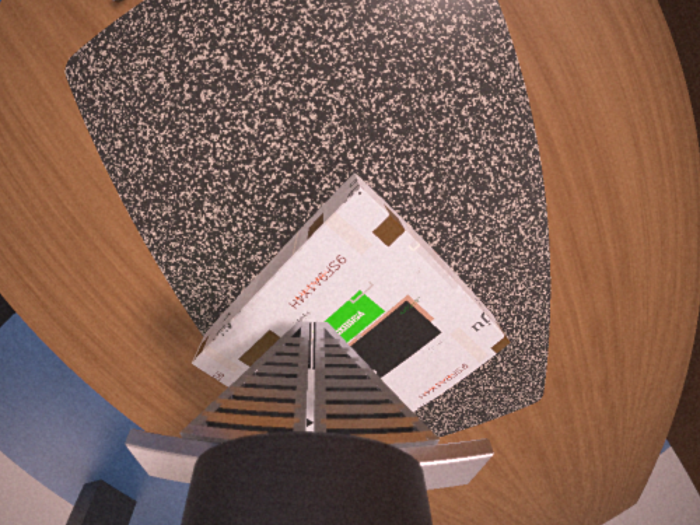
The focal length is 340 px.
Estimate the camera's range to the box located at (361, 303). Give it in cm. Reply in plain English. The box located at (361, 303) appears at a camera distance of 16.4 cm.
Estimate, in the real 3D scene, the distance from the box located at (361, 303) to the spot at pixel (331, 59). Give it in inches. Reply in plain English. distance from the box located at (361, 303) to the spot at pixel (331, 59) is roughly 4.6 in
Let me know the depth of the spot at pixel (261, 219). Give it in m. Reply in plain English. The camera sees the spot at pixel (261, 219) at a depth of 0.174 m.
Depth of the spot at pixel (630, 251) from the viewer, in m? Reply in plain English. The spot at pixel (630, 251) sits 0.197 m from the camera.
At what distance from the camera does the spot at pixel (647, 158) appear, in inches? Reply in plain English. Measured from the camera, the spot at pixel (647, 158) is 6.6 in away.
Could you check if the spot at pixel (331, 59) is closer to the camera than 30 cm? yes
